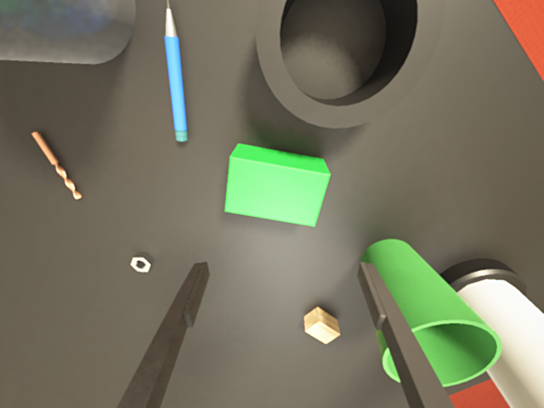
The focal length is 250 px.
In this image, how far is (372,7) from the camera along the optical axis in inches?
6.82

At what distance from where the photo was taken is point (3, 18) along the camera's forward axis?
0.105 m

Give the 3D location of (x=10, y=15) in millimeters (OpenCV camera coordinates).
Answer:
(-112, -80, 107)

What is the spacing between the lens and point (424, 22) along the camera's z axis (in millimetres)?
137

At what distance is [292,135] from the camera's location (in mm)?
216

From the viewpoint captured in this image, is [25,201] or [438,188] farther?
[25,201]

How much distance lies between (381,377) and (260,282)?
0.256 meters

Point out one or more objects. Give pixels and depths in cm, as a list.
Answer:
- pen [175, 77]: 19.0 cm
- cup [431, 307]: 17.4 cm
- block [275, 184]: 19.4 cm
- nut [140, 263]: 28.6 cm

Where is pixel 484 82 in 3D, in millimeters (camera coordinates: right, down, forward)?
(162, -93, 191)

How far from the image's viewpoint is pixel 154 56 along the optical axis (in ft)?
0.632

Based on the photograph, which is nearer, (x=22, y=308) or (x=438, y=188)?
(x=438, y=188)

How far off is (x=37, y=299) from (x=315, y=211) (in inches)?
15.06

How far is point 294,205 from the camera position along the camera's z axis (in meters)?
0.201

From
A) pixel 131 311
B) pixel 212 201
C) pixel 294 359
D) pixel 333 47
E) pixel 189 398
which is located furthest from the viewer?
pixel 189 398

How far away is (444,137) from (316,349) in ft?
1.007

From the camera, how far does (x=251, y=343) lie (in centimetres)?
35.1

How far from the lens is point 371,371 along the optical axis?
37.0 cm

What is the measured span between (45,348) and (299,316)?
387 mm
